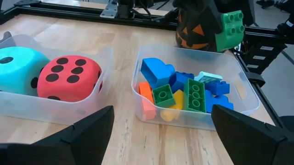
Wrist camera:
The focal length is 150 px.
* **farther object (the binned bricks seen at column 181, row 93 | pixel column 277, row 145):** the binned bricks seen at column 181, row 93
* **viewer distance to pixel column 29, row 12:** 51.1 cm
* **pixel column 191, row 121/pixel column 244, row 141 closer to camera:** pixel column 244, row 141
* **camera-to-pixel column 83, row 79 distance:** 21.8 cm
